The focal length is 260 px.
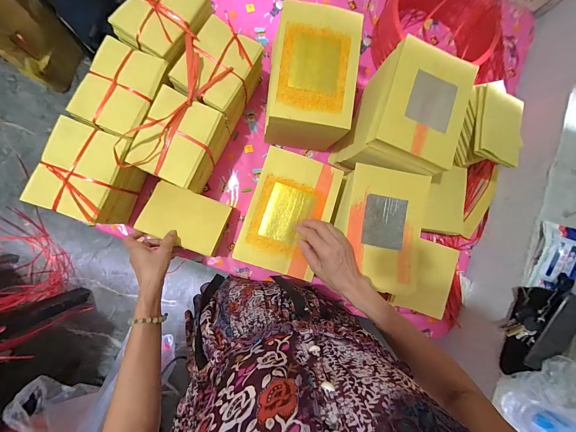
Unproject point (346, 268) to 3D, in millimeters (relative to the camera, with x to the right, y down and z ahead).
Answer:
(97, 88, 433)

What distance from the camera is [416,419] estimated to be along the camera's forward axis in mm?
210

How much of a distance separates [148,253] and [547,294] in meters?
0.78

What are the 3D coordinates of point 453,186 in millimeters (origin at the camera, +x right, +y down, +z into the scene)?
(411, -75, 642)

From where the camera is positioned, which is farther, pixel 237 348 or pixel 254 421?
pixel 237 348

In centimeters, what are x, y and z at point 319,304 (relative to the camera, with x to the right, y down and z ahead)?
(5.7, 15.8, 46.3)

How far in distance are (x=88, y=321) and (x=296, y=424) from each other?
1.39 metres

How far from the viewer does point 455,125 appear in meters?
0.51

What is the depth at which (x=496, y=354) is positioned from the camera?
22.14 inches

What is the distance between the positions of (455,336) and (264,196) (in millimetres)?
589

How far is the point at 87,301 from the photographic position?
3.979 feet

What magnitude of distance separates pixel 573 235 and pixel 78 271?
174.5 cm

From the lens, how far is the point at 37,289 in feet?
3.85

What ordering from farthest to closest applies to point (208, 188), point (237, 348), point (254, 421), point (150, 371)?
point (208, 188) > point (150, 371) > point (237, 348) > point (254, 421)

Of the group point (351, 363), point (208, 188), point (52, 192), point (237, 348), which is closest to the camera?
point (351, 363)

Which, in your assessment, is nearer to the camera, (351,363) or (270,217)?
(351,363)

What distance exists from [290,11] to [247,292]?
551 millimetres

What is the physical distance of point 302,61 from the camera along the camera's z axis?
0.49m

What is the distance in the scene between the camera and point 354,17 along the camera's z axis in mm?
503

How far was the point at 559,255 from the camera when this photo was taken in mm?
541

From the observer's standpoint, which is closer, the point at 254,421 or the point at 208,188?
the point at 254,421

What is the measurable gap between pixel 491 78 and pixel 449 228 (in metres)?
0.47

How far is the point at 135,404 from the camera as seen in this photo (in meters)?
0.35
